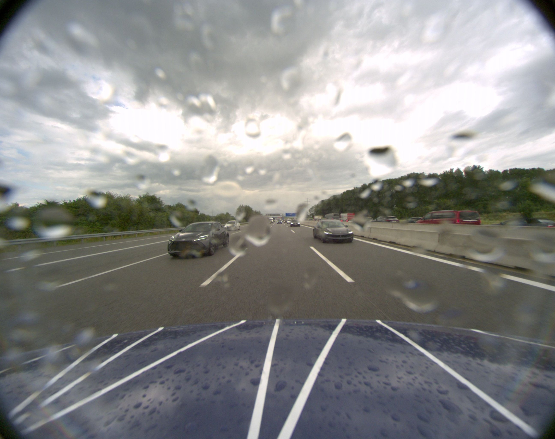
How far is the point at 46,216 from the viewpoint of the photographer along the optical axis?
25.3 meters

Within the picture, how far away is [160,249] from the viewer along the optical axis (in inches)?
474

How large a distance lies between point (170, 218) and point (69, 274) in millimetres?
44737

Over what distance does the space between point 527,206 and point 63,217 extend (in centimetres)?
8361

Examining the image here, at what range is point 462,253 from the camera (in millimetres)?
6930

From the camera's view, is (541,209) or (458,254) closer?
(458,254)

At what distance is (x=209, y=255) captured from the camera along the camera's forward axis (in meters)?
8.48

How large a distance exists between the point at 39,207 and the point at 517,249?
153 ft

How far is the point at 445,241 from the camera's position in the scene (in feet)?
25.3

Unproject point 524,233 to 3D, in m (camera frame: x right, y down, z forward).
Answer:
(10.99, 0.50, 8.70)

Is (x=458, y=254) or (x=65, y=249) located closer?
(x=458, y=254)

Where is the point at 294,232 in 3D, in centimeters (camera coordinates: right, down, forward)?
(183, 128, 2250)

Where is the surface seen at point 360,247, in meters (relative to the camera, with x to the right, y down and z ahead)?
(4.52, 1.41, 10.70)

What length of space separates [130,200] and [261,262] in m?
37.4

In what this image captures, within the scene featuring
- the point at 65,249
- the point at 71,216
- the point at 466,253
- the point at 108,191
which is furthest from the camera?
the point at 108,191

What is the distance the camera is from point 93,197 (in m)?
32.4

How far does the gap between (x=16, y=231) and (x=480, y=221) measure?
1757 inches

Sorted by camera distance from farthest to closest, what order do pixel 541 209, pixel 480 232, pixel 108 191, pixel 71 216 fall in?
pixel 541 209 > pixel 108 191 > pixel 71 216 > pixel 480 232

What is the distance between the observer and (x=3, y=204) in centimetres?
2698

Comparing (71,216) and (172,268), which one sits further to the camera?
(71,216)

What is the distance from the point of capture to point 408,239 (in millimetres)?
9877

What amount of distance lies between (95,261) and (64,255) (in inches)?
168

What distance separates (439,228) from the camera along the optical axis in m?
13.4
